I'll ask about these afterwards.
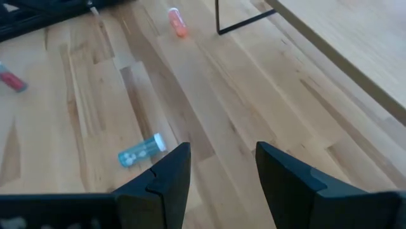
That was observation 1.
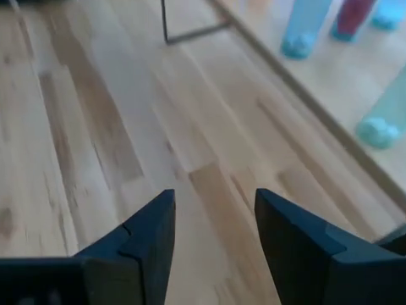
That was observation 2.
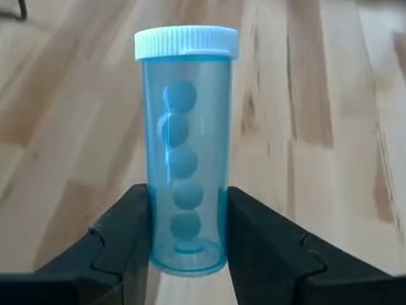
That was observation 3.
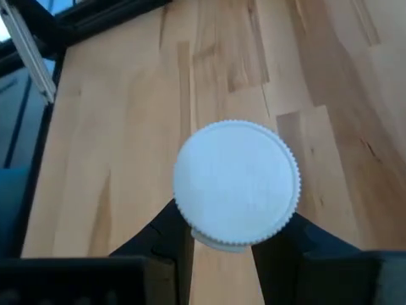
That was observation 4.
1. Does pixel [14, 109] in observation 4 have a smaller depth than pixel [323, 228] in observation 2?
No
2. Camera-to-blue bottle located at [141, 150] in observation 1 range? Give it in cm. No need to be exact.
29
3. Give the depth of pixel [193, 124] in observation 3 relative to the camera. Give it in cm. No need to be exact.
9
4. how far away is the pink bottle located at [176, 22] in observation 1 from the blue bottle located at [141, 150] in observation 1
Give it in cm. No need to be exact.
27
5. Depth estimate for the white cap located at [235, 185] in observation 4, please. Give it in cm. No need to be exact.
6
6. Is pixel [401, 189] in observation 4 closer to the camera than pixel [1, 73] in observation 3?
Yes
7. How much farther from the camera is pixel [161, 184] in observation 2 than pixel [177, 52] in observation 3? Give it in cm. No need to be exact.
23
